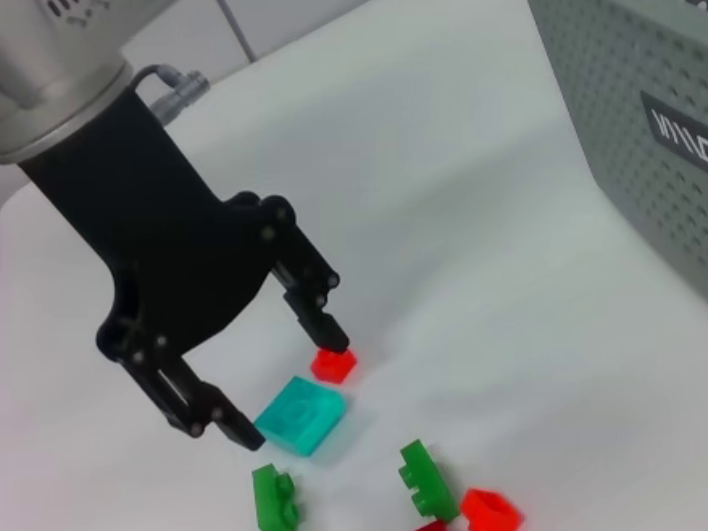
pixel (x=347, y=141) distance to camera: 25.0 inches
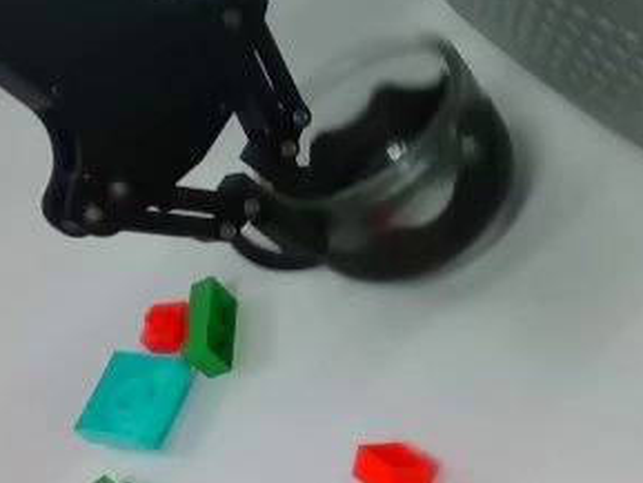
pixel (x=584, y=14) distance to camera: 13.5 inches
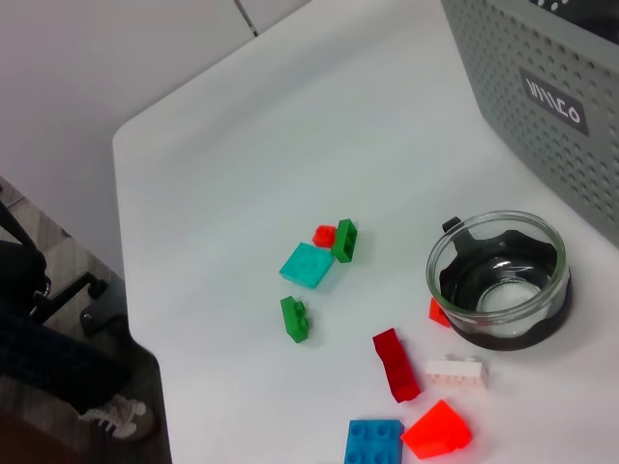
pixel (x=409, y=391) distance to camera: 13.3 inches
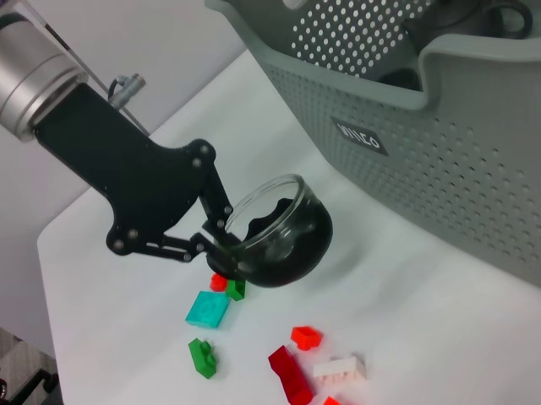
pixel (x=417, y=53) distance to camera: 20.1 inches
